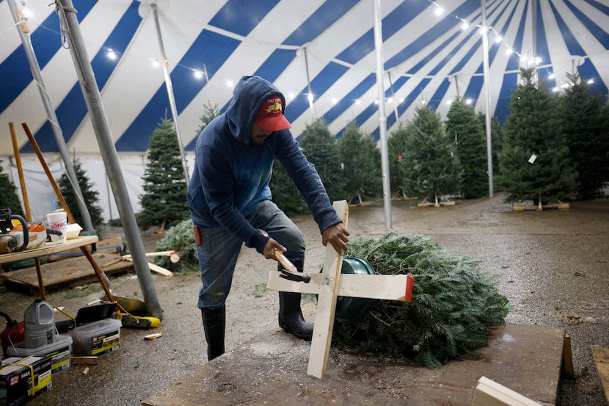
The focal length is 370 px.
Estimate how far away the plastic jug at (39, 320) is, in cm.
264.5
